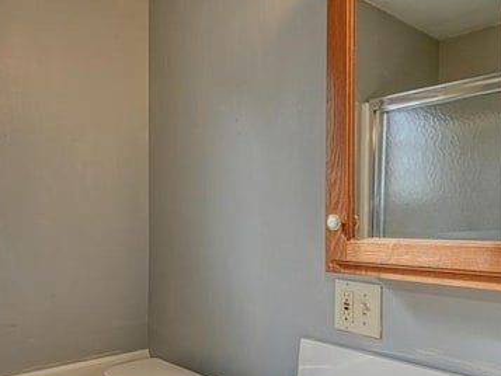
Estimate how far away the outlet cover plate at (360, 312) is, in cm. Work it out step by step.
Opposite edges: (357, 281), (358, 335)
Physical size ≈ 11.9 cm
Apparent size = √((358 - 357)² + (335 - 281)²) = 54 px
Focal length ≈ 470 px
Depth = focal length × physical size / apparent size = 470 × 11.9 / 54 = 103.6 cm
